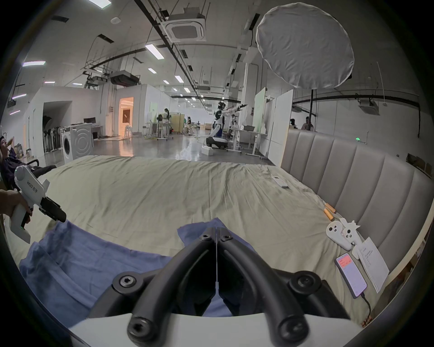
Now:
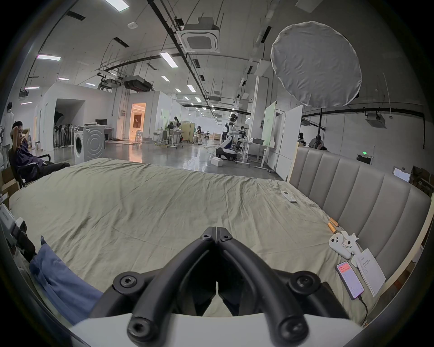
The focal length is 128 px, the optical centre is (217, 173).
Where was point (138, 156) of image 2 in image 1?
[128, 151]
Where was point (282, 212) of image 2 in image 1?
[272, 198]
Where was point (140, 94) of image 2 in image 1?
[127, 89]
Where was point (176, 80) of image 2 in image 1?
[164, 72]
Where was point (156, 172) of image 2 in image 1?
[138, 164]
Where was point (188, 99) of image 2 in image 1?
[176, 90]
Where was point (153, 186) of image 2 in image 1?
[133, 178]
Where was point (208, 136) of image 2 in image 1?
[198, 126]
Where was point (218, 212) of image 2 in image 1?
[198, 201]
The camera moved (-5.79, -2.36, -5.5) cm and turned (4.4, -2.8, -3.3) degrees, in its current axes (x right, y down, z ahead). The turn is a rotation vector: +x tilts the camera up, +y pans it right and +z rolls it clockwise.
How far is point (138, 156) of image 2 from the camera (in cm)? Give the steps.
Match in image 1: (128, 151)
Lens distortion: too large to triangulate
Estimated depth ≈ 333.3 cm
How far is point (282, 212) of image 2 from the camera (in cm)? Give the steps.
Match in image 1: (272, 198)
Lens distortion: too large to triangulate
Estimated depth ≈ 56.8 cm
